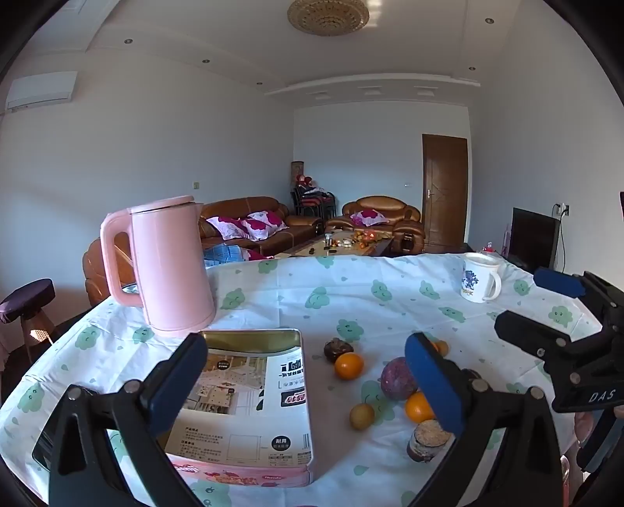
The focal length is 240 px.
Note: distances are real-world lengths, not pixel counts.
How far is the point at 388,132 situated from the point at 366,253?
312.4 centimetres

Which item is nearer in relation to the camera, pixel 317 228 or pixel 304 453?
pixel 304 453

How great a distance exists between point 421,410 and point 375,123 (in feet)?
15.44

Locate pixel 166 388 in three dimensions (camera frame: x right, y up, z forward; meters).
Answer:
(-0.049, -0.043, 0.066)

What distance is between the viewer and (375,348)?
0.33m

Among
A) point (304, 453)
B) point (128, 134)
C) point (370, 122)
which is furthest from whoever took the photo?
point (370, 122)

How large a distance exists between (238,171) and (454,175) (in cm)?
368.9

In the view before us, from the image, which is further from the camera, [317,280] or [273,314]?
[317,280]

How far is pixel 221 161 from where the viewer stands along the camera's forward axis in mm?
2959

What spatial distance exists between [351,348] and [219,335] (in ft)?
0.61

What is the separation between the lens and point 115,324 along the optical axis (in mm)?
340

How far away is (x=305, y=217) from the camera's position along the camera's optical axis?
3.77m

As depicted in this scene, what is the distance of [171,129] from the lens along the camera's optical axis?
6.964ft

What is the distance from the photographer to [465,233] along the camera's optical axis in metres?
3.66

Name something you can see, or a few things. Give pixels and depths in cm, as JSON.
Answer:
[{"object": "pink kettle", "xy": [172, 269], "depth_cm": 33.9}, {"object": "open pink tin", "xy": [250, 338], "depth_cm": 31.6}, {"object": "purple round fruit", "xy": [398, 378], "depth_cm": 22.0}, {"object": "white mug", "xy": [480, 279], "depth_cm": 41.8}]

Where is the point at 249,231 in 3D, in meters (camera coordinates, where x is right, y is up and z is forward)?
(-0.641, 0.405, 2.667)

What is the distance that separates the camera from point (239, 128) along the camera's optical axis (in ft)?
10.25

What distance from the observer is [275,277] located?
0.52m
